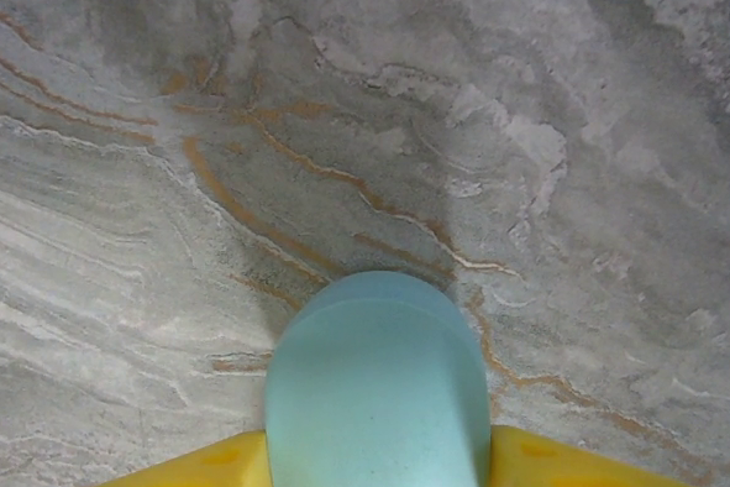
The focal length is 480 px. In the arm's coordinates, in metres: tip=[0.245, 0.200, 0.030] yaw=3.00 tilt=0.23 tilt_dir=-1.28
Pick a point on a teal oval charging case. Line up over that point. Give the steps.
Teal oval charging case: at (379, 425)
Going straight down, the gripper lands at: (380, 454)
Gap right in the image ≈ 0.001 m
Gap up in the image ≈ 0.012 m
Image right, in the arm's axes = (cos(yaw), sin(yaw)) = (cos(3.00), sin(3.00)) = (-0.990, 0.141)
Image up, in the arm's axes = (-sin(yaw), cos(yaw)) = (-0.141, -0.990)
Move = gap right × image right + gap up × image up = 0.001 × (-0.990, 0.141) + 0.012 × (-0.141, -0.990) = (-0.003, -0.012) m
Goal = tip + move = (0.245, 0.200) + (-0.003, -0.012) = (0.242, 0.188) m
Length of the move = √((-0.003)² + (-0.012)²) = 0.012 m
Lined up to begin with (within 0.02 m)? 0.012 < 0.02, so yes
